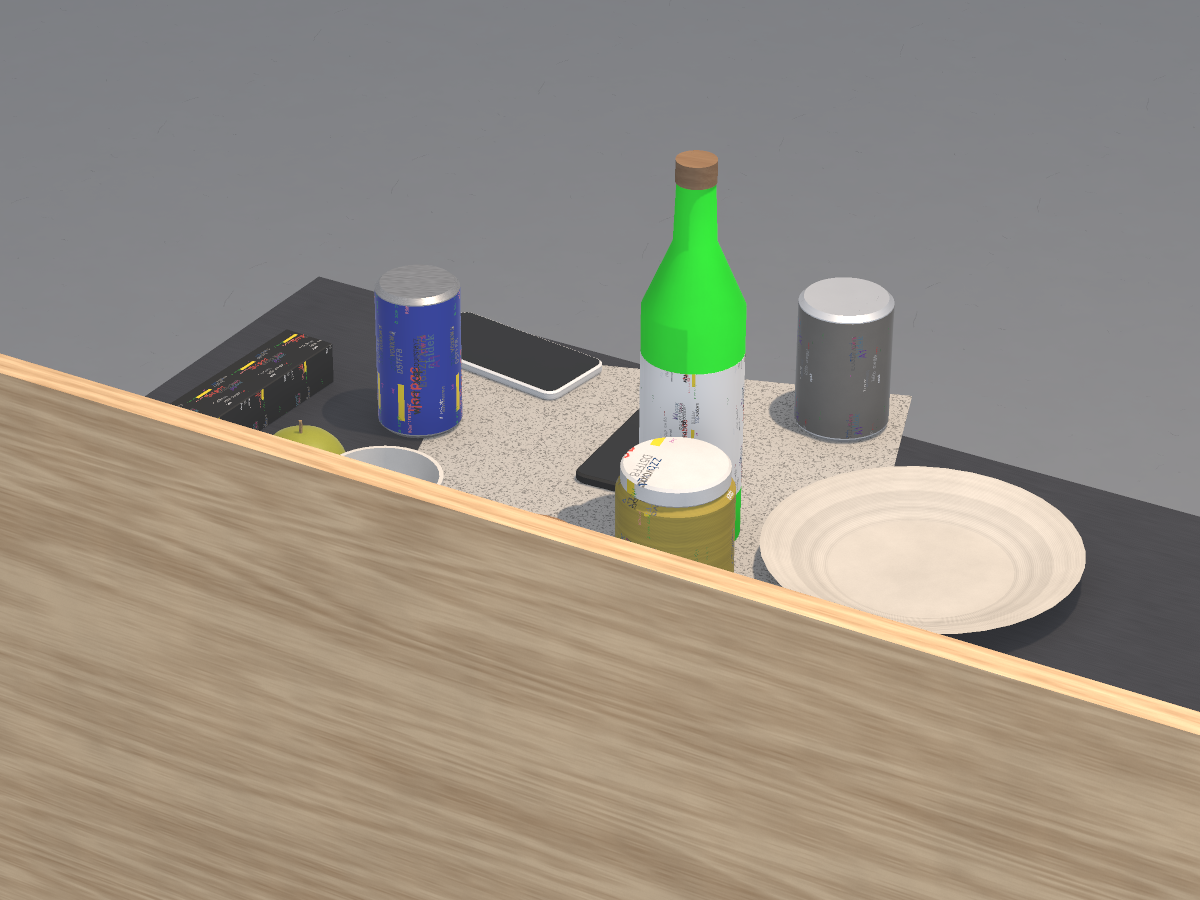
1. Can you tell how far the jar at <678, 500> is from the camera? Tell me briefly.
237 centimetres.
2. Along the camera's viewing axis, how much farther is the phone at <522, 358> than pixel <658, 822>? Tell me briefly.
Roughly 80 centimetres.
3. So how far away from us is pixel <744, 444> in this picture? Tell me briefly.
264 centimetres from the camera.
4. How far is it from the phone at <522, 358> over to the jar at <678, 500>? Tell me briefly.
Roughly 40 centimetres.
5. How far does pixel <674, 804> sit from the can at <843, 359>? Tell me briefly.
roughly 74 centimetres
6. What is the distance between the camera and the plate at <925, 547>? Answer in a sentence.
It's 250 centimetres away.
